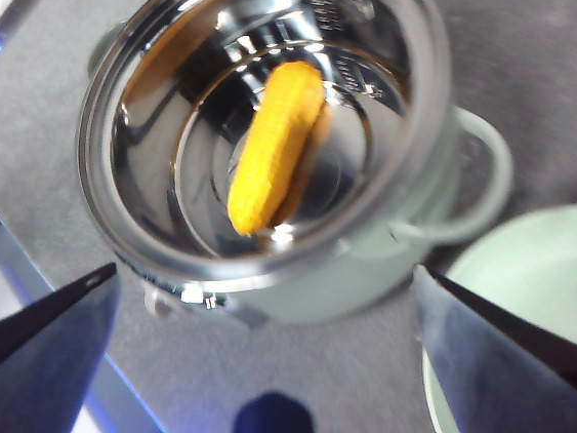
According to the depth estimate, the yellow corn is 12.3 inches from the camera.
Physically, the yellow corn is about 5.1 inches in length.
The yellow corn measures 1.7 inches across.
